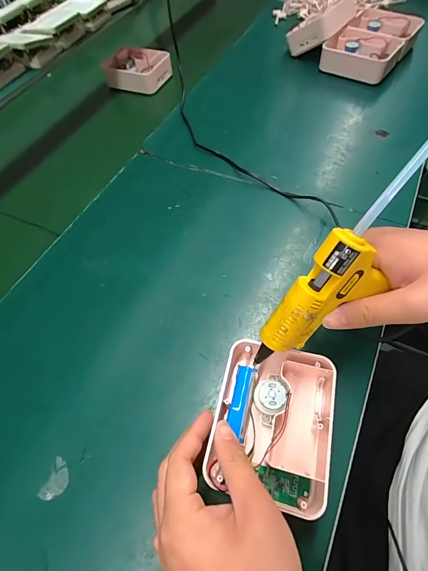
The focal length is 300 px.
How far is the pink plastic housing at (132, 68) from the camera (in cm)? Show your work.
Endpoints: (101, 65), (172, 75)
Real size: about 15.4 cm
Apparent size = sqrt((172 - 101)^2 + (75 - 65)^2) = 72 px
Distance = focal length * real size / apparent size = 300 * 15.4 / 72 = 64.2 cm
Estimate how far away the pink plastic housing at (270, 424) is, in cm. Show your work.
Endpoints: (321, 355), (283, 512)
Real size: about 14.7 cm
Apparent size = sqrt((321 - 283)^2 + (512 - 355)^2) = 162 px
Distance = focal length * real size / apparent size = 300 * 14.7 / 162 = 27.2 cm
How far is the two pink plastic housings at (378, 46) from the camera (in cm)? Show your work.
Endpoints: (319, 68), (424, 20)
Real size: about 23.0 cm
Apparent size = sqrt((424 - 319)^2 + (68 - 20)^2) = 115 px
Distance = focal length * real size / apparent size = 300 * 23.0 / 115 = 60.0 cm
